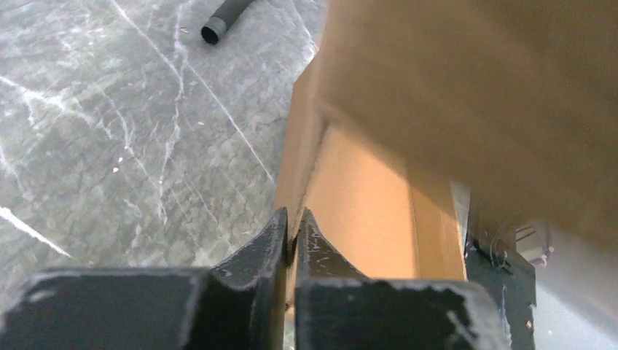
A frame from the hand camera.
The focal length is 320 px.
> How far do I shift left or right to line up with the black ribbed tube at 217,25? Tell me briefly.
Best guess: 106 millimeters to the left.
> what's the forward distance to the black ribbed tube at 217,25 from the fingertips along the approach axis
Tell me briefly.
Approx. 297 millimeters.
